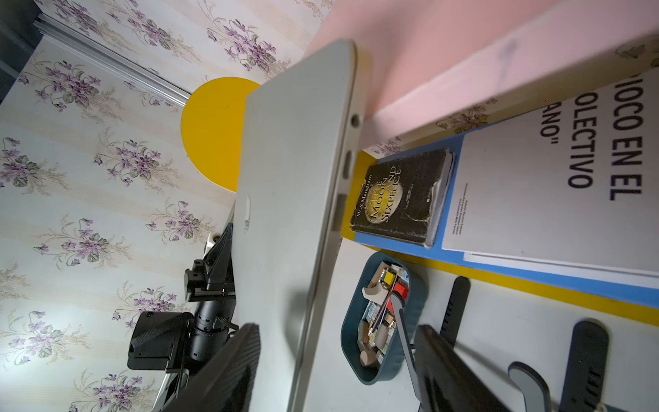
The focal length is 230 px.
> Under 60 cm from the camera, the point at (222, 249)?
yep
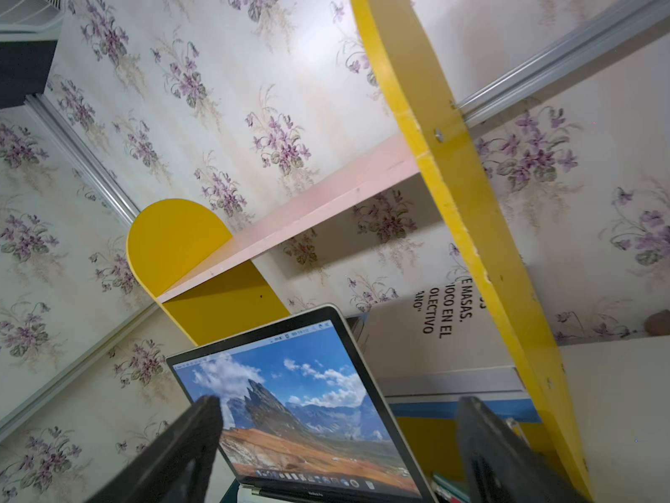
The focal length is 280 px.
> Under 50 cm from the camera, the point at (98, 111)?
nope
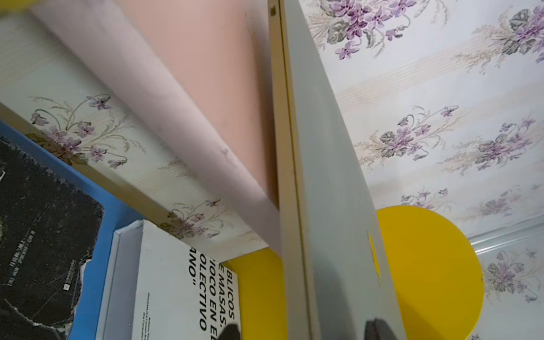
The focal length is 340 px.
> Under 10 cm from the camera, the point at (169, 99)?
yep
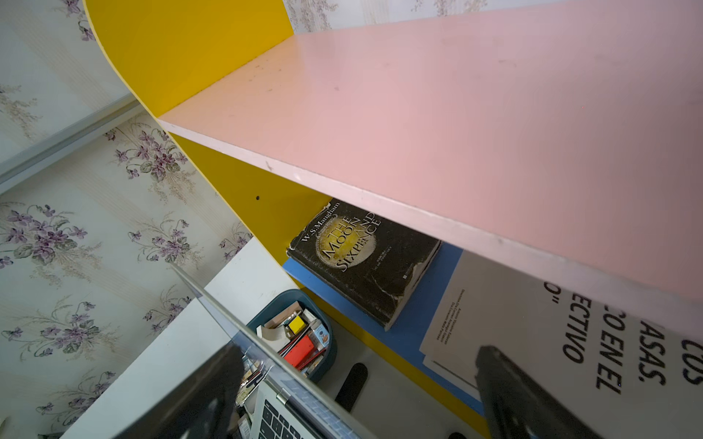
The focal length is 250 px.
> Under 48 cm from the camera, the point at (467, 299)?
yep
